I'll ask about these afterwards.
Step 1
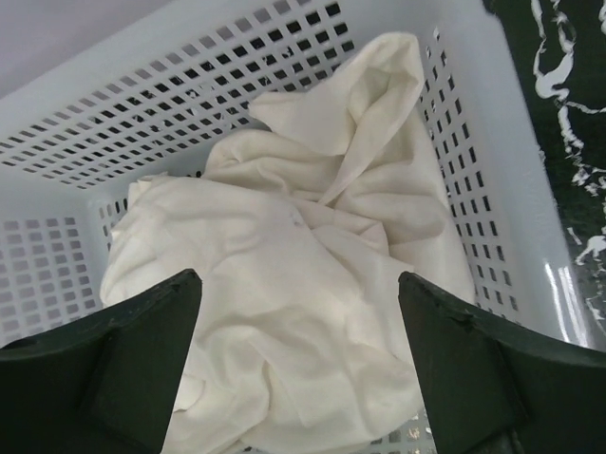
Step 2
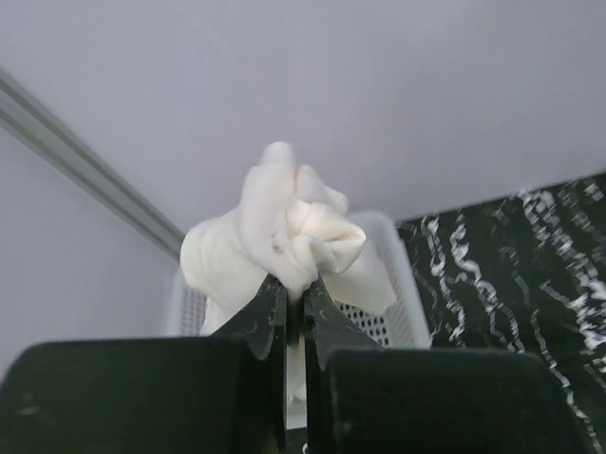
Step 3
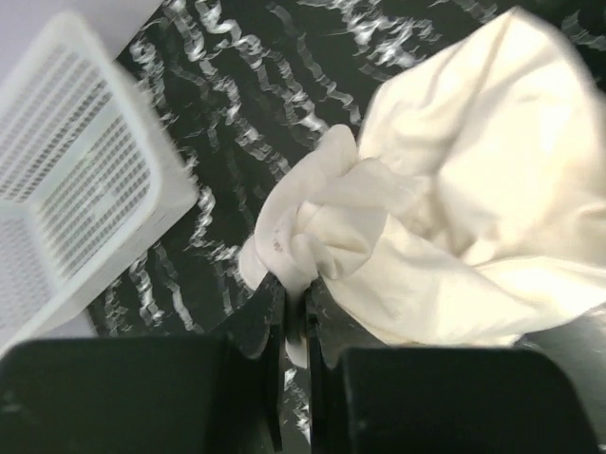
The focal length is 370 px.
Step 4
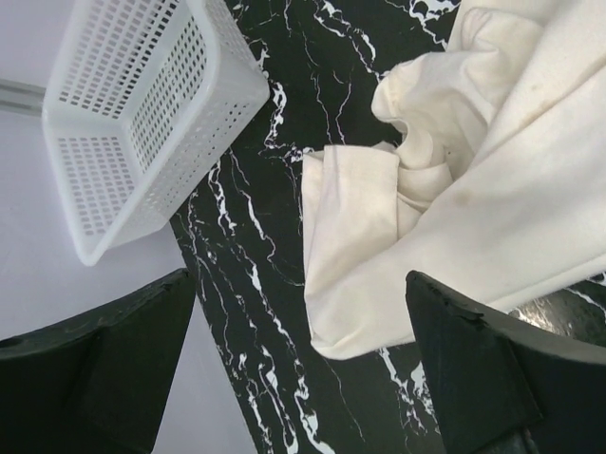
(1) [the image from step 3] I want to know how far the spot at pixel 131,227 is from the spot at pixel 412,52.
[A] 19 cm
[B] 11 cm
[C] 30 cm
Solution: [C] 30 cm
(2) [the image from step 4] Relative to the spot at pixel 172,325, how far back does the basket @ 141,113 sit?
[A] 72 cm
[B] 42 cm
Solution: [B] 42 cm
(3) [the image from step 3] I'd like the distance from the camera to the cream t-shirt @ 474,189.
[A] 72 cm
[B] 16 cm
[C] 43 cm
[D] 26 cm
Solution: [D] 26 cm
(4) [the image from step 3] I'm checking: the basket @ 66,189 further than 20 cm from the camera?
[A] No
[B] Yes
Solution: [B] Yes
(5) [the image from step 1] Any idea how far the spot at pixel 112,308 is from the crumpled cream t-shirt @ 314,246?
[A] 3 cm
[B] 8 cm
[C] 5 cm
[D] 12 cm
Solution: [D] 12 cm
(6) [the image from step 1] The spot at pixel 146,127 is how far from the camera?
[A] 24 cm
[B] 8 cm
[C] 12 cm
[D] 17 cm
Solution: [A] 24 cm
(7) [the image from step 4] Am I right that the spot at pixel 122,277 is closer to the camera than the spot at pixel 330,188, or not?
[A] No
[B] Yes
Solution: [A] No
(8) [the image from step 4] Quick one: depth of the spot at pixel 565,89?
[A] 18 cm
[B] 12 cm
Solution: [A] 18 cm
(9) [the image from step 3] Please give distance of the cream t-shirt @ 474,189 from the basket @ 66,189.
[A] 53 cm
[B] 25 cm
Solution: [A] 53 cm
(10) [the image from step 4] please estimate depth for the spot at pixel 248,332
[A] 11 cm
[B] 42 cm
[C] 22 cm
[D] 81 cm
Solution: [B] 42 cm
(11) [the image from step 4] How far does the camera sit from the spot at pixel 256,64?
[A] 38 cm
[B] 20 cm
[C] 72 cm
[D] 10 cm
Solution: [A] 38 cm
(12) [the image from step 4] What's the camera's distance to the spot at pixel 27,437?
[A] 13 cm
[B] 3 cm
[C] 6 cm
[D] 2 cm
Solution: [C] 6 cm
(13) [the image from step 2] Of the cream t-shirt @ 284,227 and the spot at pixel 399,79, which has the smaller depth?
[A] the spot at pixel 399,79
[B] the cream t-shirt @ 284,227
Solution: [B] the cream t-shirt @ 284,227
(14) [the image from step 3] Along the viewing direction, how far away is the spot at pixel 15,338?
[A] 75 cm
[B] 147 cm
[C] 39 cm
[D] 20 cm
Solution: [C] 39 cm
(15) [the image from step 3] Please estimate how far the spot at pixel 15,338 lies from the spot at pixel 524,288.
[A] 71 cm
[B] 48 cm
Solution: [B] 48 cm
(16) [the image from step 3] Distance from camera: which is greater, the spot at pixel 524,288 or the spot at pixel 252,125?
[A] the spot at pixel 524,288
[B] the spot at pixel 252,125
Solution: [B] the spot at pixel 252,125
